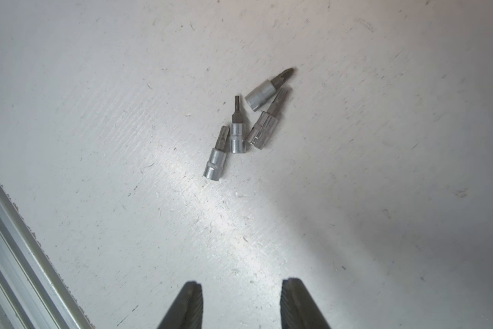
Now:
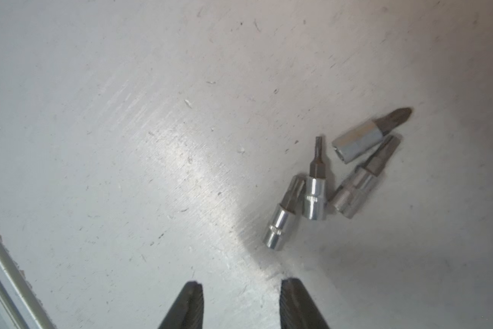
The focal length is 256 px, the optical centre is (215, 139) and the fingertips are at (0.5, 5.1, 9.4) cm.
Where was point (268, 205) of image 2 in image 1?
[208, 151]
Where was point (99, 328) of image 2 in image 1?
[92, 270]
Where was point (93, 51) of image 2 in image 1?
[83, 57]
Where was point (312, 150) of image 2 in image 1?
[233, 106]
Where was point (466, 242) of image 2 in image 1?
[344, 158]
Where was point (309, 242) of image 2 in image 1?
[239, 175]
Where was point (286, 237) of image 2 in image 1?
[220, 170]
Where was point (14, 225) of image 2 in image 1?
[27, 197]
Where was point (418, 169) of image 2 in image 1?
[306, 110]
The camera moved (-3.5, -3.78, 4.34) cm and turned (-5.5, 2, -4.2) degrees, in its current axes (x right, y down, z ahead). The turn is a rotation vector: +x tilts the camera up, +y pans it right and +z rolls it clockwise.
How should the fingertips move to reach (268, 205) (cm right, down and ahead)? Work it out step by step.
In image 1: (208, 151)
Lens distortion: small
With the camera's turn undone = (208, 151) rotated by (5.5, -2, 4.2) degrees = (199, 126)
Disparity in y = 126 - 205 = -79 px
Pixels from centre = 126 - 139 = -13 px
Depth = (focal length * move down - pixels from centre * move ahead) / disparity = (256 * (-3.78) - (-13) * 4.34) / (-79) = (-967.68 - (-56.42)) / (-79) = -911.26 / (-79) = 11.5 cm
Right of the camera: about 2.4 cm
Down from the camera: about 2.8 cm
Offset = (right, down, depth) - fingertips = (2.4, 2.8, 11.5) - (0.5, 5.1, 9.4) = (1.9, -2.3, 2.1) cm
Between the fingers? no
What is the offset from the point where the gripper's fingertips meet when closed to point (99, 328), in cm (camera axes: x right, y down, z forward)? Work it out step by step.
In image 1: (92, 270)
Lens distortion: small
With the camera's turn undone = (92, 270) rotated by (5.5, -2, 4.2) degrees = (78, 233)
Disparity in y = 233 - 328 = -95 px
Pixels from centre = 233 - 139 = 94 px
Depth = (focal length * move down - pixels from centre * move ahead) / disparity = (256 * (-3.78) - 94 * 4.34) / (-95) = (-967.68 - 407.96) / (-95) = -1375.64 / (-95) = 14.5 cm
Right of the camera: about -6.6 cm
Down from the camera: about 10.0 cm
Offset = (right, down, depth) - fingertips = (-6.6, 10.0, 14.5) - (0.5, 5.1, 9.4) = (-7.1, 4.9, 5.1) cm
Between the fingers? no
